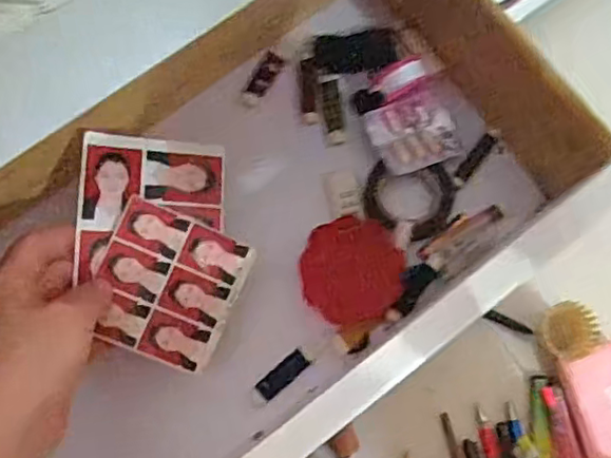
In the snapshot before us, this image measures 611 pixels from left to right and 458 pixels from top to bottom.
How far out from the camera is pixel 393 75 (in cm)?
46.8

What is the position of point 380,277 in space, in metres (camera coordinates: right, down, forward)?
(0.050, 0.032, 0.441)

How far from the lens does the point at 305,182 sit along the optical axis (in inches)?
19.20

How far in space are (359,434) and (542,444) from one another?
168 mm

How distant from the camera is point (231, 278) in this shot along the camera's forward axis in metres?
0.423

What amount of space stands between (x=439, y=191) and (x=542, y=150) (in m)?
0.076

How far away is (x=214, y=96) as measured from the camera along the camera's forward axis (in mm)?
494

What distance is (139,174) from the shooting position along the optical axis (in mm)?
425

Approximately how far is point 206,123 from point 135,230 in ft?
0.372

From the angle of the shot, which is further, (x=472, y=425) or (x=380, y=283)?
(x=472, y=425)

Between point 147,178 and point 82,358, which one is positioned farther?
point 147,178

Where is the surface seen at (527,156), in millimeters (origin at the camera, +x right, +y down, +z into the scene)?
(160, -52, 473)

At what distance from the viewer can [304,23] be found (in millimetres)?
506

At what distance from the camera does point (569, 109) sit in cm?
40.1

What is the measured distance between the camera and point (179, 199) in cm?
42.8

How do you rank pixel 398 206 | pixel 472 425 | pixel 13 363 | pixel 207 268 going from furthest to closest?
pixel 472 425
pixel 398 206
pixel 207 268
pixel 13 363

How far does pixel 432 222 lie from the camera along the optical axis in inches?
18.30

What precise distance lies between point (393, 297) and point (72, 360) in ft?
0.660

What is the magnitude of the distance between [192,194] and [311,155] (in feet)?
0.337

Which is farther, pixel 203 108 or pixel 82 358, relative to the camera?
pixel 203 108

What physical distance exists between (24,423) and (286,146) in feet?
0.858

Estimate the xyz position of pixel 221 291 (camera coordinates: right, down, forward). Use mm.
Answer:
(-53, 40, 422)

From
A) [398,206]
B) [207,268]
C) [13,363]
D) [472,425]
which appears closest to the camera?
[13,363]
